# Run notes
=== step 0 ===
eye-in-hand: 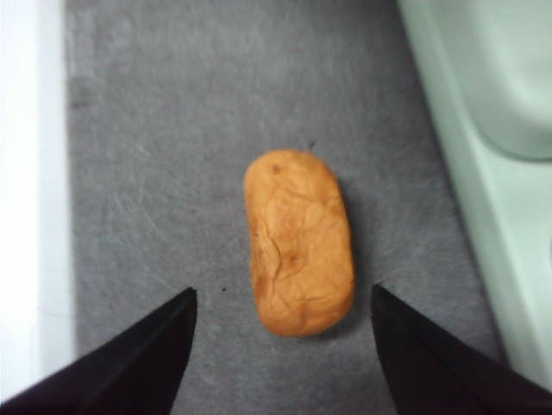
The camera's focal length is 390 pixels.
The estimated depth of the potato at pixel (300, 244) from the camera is 17 centimeters.
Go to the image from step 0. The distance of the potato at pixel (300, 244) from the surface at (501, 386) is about 11 centimeters.
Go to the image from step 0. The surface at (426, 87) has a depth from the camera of 21 centimeters.
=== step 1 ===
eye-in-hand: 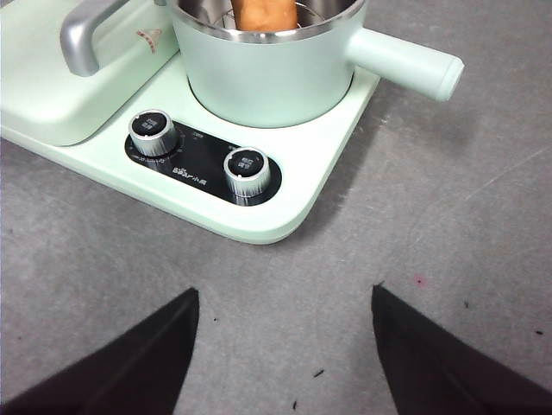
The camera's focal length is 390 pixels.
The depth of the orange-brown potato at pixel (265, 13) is 29 centimeters.
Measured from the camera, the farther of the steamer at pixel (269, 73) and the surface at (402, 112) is the surface at (402, 112).
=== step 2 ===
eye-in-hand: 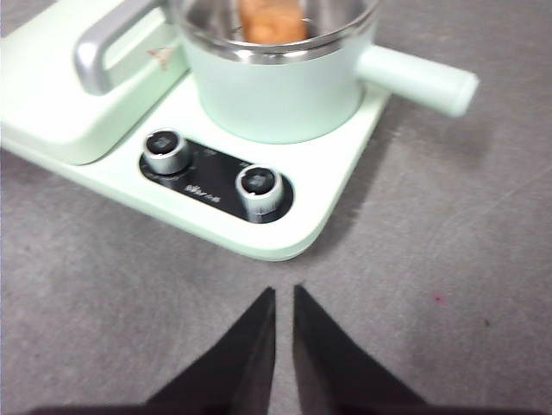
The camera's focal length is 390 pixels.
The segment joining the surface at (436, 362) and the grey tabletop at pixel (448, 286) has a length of 6 centimeters.
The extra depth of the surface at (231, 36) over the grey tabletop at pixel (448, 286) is 5 centimeters.
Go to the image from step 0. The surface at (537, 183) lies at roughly 18 centimeters from the camera.
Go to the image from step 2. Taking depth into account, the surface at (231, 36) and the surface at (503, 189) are 29 centimeters apart.
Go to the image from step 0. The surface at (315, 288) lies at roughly 17 centimeters from the camera.
